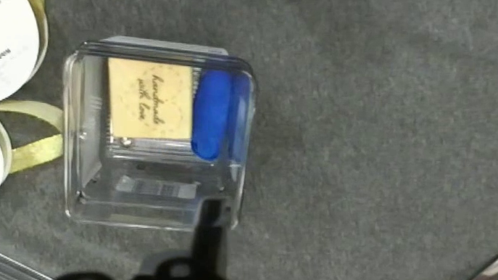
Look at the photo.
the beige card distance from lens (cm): 32.9
